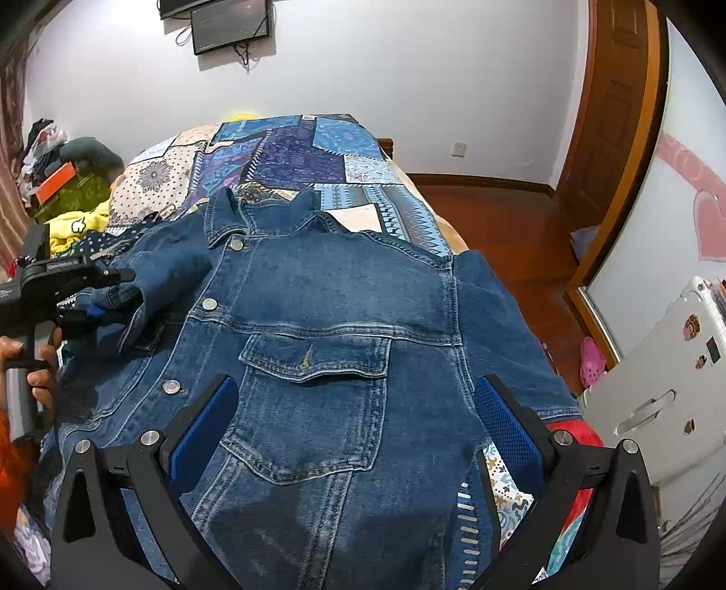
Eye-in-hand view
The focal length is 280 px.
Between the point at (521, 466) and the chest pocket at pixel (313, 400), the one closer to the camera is the point at (521, 466).
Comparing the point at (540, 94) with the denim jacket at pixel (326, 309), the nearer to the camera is the denim jacket at pixel (326, 309).
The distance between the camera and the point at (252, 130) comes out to 25.5 in.
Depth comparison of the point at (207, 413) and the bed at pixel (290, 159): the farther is the bed at pixel (290, 159).
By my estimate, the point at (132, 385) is 7.9 in from the camera.
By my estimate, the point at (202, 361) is 9.0 in from the camera.
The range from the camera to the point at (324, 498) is 5.0 in.
